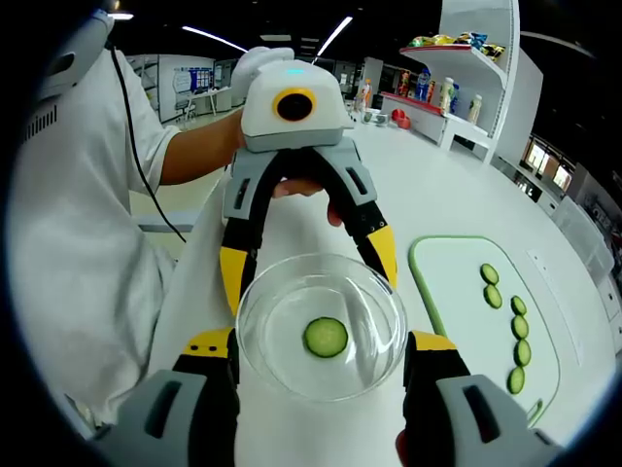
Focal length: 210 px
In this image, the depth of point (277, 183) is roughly 171 millimetres.
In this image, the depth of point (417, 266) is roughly 203 millimetres.
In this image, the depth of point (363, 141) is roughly 551 millimetres.
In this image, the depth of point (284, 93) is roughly 102 millimetres.
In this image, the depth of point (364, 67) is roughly 4862 millimetres.
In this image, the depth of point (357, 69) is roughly 4954 millimetres.
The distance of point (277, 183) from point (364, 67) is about 7197 millimetres.
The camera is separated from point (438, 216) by 294 millimetres.
